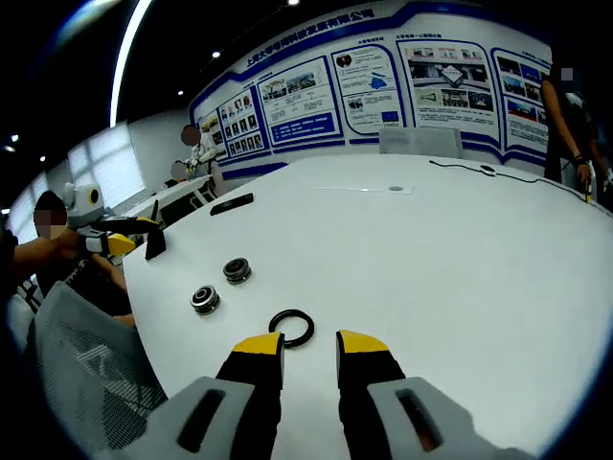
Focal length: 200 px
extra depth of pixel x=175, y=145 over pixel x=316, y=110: 1.12 metres
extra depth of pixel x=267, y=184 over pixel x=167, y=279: 0.49 metres
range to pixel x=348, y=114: 1.96 metres
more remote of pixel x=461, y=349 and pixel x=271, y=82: pixel x=271, y=82
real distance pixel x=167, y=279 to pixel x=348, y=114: 2.32 metres
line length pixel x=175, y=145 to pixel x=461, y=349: 4.76 metres
